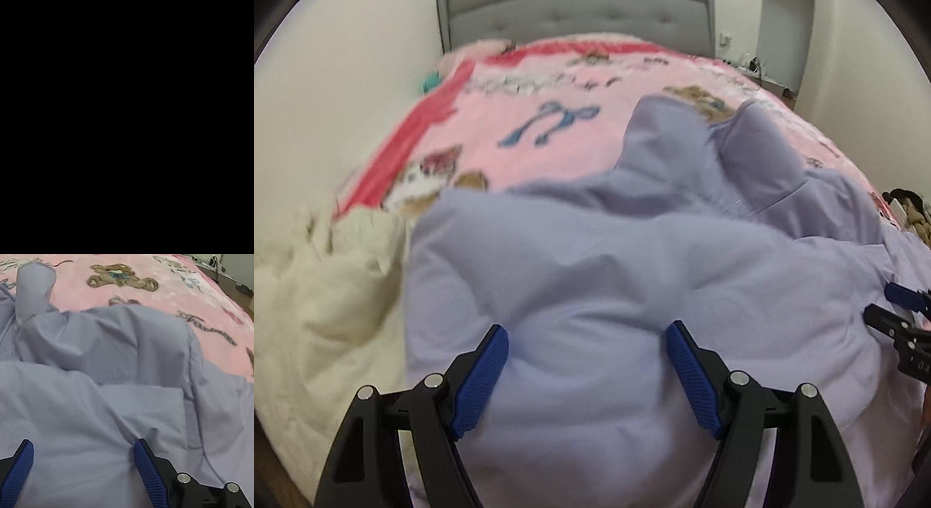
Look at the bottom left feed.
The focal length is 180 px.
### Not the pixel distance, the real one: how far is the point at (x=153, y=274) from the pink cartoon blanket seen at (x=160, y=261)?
Approximately 0.265 m

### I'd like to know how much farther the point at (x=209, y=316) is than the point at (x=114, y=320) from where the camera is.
Approximately 0.212 m

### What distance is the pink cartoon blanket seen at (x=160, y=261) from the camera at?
Approximately 0.691 m

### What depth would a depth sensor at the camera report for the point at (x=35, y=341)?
Approximately 0.153 m

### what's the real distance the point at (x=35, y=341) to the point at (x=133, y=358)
Approximately 0.092 m

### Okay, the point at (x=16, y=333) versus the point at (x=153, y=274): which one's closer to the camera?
The point at (x=16, y=333)

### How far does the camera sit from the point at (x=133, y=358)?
Approximately 0.168 m

